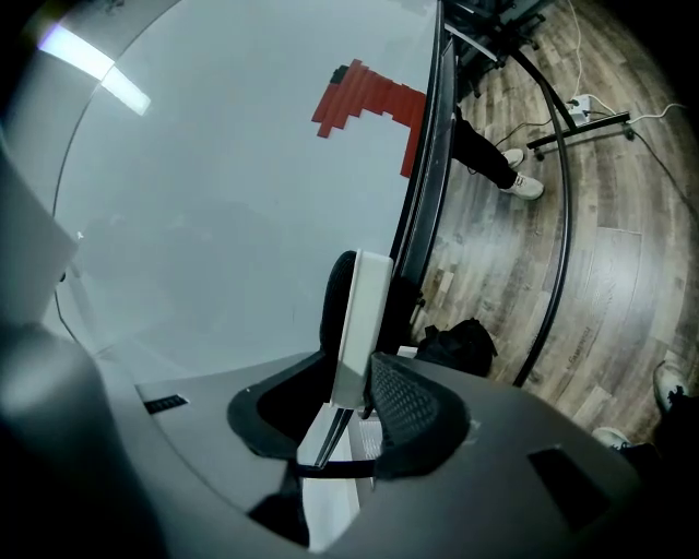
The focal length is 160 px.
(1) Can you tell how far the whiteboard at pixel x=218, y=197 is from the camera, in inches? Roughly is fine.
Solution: The camera is 4in from the whiteboard at pixel x=218, y=197.
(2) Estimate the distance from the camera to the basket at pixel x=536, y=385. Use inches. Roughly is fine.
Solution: I don't see the basket anywhere in the frame.
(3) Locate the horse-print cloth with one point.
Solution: No horse-print cloth in view, so I can't say.
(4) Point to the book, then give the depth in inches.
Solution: I can't see the book here.
